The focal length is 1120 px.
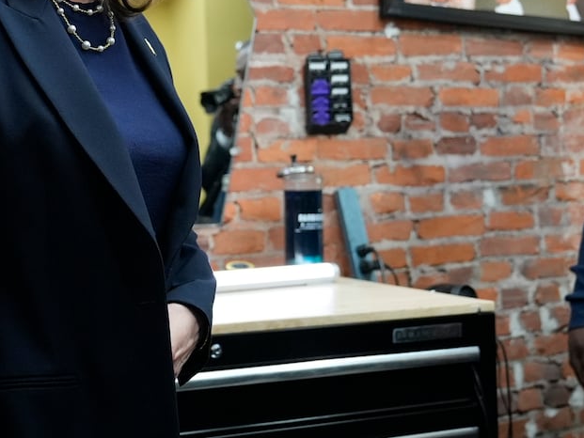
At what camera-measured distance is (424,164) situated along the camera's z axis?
12.4 feet

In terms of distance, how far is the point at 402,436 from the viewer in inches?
109

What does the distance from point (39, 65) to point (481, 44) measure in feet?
8.94

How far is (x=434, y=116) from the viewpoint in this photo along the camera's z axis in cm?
379

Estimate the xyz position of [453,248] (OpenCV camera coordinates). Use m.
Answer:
(0.56, 0.10, 3.82)

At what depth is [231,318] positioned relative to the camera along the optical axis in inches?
103

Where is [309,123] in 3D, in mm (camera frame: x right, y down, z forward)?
(59, -308, 3599)

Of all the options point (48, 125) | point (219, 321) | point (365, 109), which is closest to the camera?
point (48, 125)

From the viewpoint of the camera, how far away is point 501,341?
388cm

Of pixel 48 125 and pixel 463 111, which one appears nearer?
pixel 48 125

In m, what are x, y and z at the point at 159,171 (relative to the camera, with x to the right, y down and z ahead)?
(-0.17, -0.06, 1.49)

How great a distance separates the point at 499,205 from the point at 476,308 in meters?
1.16

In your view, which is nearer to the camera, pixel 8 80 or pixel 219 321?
pixel 8 80

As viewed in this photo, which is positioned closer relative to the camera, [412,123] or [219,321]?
[219,321]

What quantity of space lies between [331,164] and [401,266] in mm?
422

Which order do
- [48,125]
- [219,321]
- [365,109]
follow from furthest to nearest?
[365,109]
[219,321]
[48,125]

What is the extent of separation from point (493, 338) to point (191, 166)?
1.53 m

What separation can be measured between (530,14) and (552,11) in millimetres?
104

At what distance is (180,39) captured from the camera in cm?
339

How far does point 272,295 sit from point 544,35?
159 centimetres

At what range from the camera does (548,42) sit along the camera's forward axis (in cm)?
399

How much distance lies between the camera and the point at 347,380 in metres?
2.72

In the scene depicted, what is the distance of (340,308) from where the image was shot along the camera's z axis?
274cm
